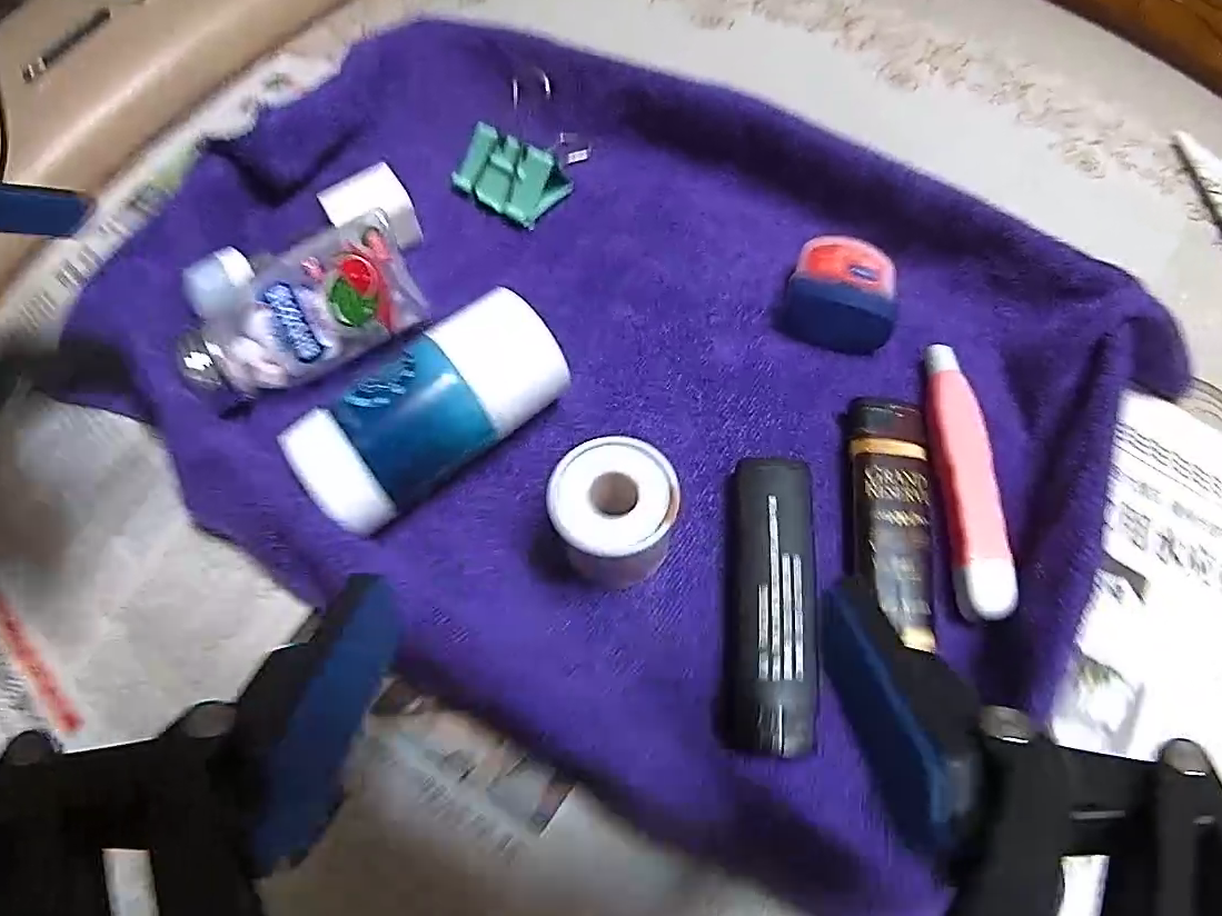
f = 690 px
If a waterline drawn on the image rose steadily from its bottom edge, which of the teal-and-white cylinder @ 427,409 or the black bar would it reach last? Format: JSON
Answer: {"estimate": "the teal-and-white cylinder"}
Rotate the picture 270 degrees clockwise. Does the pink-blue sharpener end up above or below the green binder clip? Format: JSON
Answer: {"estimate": "above"}
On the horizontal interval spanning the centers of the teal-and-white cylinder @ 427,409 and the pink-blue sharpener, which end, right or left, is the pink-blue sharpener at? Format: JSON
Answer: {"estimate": "right"}
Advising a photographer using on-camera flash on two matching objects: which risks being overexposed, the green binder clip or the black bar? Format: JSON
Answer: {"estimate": "the black bar"}
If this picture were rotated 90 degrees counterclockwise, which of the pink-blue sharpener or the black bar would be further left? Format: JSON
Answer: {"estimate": "the pink-blue sharpener"}
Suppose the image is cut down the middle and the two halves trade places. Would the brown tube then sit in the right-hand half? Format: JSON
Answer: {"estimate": "no"}
